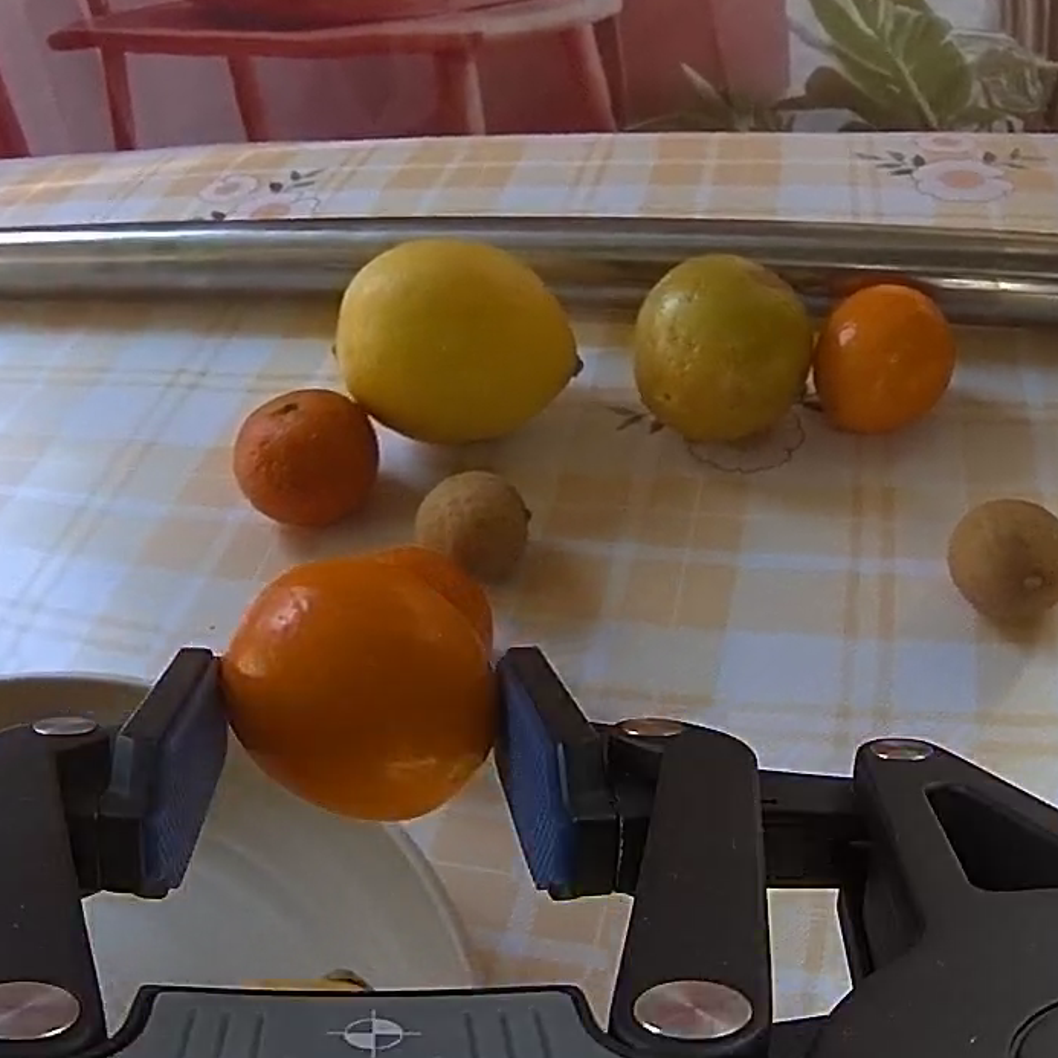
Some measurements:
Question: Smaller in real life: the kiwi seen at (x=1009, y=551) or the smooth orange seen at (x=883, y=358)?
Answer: The kiwi.

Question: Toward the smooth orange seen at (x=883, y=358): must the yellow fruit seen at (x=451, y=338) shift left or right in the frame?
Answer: Right.

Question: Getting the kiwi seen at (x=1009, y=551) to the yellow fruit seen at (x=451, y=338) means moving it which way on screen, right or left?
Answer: Left.

